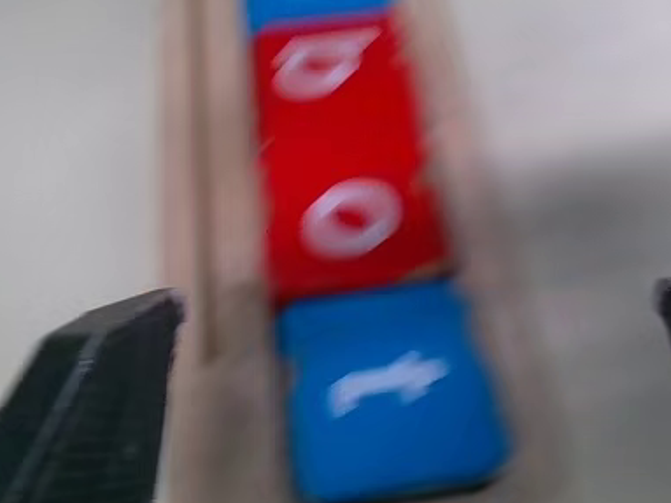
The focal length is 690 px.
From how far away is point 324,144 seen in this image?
12.6 cm

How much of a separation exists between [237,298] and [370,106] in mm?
44

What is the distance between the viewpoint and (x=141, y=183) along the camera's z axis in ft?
0.448

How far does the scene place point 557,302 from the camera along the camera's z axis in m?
0.118

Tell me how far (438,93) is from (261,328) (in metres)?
0.062

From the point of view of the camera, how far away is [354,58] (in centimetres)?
13.7

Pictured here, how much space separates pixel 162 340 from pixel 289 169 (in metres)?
0.046

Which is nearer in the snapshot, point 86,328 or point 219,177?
point 86,328

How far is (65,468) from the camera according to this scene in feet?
0.207

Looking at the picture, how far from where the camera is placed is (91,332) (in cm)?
7.5

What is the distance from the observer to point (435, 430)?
100mm

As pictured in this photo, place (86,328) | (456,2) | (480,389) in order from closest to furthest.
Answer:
(86,328), (480,389), (456,2)

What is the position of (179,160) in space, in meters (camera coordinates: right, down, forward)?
(-0.031, -0.018, 0.137)

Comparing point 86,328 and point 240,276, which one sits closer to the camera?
point 86,328

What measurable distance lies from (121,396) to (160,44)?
9.8cm

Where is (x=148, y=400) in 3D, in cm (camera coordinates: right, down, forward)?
(-2.3, 1.8, 8.3)

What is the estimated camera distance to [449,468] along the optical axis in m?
0.098

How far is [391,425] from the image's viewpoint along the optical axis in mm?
100

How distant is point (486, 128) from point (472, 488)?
0.071 metres

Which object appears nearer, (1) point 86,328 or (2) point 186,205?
(1) point 86,328

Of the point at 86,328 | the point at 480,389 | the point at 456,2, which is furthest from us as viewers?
the point at 456,2

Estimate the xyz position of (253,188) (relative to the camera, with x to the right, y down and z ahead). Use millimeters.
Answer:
(-16, -12, 132)
